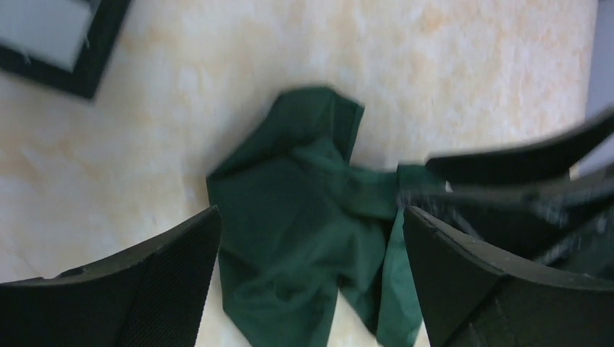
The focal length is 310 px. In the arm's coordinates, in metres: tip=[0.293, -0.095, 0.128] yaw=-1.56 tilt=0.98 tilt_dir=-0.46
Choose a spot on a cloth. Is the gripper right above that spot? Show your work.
Cloth: at (312, 243)
Spot straight below the gripper: (247, 198)
Gap right in the image ≈ 0.037 m
Gap up in the image ≈ -0.031 m
Image right, in the arm's axes = (cos(yaw), sin(yaw)) = (cos(-1.56), sin(-1.56)) = (0.011, -1.000)
Image up, in the arm's axes = (-sin(yaw), cos(yaw)) = (1.000, 0.011)
Move = gap right × image right + gap up × image up = 0.037 × (0.011, -1.000) + (-0.031) × (1.000, 0.011) = (-0.031, -0.037) m
Target = tip + move = (0.293, -0.095) + (-0.031, -0.037) = (0.262, -0.132) m
Distance to move = √((-0.031)² + (-0.037)²) = 0.048 m
Lined up (within 0.02 m)? 0.048 ≥ 0.02, so no
